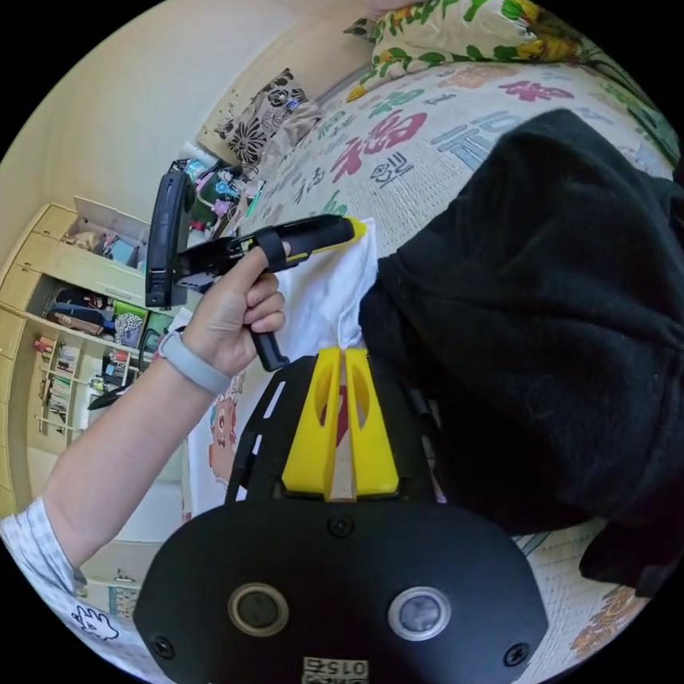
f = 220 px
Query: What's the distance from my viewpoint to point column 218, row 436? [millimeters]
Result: The z-distance from the camera to point column 218, row 436 is 431 mm.
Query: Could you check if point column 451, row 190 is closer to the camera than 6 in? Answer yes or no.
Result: no
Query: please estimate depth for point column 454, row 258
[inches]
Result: Point column 454, row 258 appears at a camera distance of 5.0 in.
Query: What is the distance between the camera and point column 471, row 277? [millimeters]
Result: In this image, the depth of point column 471, row 277 is roughly 100 mm.
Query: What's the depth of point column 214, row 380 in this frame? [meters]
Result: Seen from the camera, point column 214, row 380 lies at a depth of 0.164 m.
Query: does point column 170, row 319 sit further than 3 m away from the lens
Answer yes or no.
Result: no
